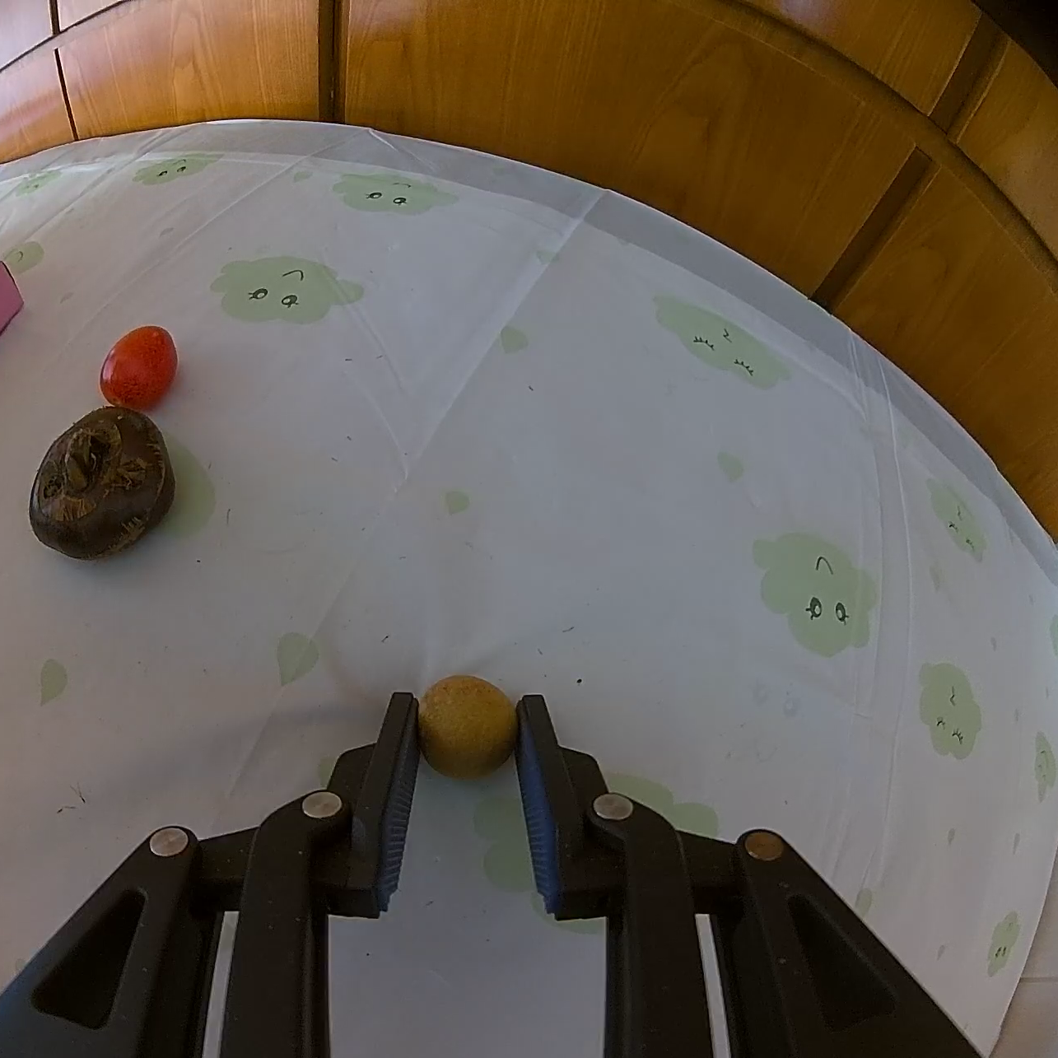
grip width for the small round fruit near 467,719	0.02 metres.
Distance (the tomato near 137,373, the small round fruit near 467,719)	0.15 metres.
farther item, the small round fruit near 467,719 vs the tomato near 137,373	The tomato.
